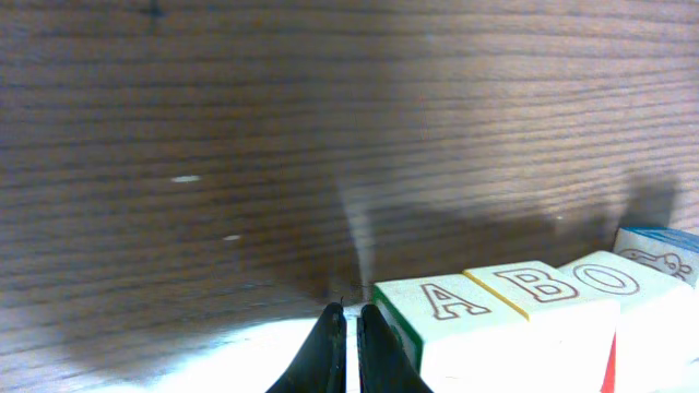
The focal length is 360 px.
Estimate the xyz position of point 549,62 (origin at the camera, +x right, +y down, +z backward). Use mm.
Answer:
(62, -42, -110)

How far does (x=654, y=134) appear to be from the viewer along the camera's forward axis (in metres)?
0.133

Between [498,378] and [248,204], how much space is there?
76mm

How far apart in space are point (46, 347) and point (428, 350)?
0.288 feet

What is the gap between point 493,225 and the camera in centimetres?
11.6

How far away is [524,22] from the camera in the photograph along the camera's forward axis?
0.341 feet

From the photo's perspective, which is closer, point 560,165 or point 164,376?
point 164,376

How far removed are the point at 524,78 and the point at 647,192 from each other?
0.078 m

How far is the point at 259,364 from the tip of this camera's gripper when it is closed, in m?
0.029

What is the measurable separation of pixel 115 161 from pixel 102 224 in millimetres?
15

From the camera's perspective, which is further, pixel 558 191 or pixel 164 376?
pixel 558 191

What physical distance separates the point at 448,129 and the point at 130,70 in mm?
81

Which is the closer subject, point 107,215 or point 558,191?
point 107,215

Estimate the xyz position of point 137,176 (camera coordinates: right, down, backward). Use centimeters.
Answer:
(-4.9, -0.5, -7.9)

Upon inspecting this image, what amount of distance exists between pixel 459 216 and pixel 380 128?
0.127 ft

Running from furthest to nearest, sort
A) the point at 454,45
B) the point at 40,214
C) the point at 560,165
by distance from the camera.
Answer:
the point at 560,165, the point at 454,45, the point at 40,214

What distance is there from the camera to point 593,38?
114 millimetres

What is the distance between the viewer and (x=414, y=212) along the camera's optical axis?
0.105 meters

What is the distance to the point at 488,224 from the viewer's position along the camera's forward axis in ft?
0.378

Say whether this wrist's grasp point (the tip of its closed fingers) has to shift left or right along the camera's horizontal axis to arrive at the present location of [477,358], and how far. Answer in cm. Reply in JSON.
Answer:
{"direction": "right", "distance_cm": 3.1}

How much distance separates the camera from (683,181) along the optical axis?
0.473ft

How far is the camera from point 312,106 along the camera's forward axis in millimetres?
89

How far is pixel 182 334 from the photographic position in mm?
91

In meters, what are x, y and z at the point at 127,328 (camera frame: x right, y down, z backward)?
(-0.055, 0.032, -0.086)

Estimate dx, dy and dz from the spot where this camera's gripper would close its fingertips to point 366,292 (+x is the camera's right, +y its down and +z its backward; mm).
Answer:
(5, -5, -10)

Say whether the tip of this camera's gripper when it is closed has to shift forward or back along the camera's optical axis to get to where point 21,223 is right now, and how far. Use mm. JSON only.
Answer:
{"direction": "back", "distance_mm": 21}

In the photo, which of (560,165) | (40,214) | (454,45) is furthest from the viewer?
(560,165)
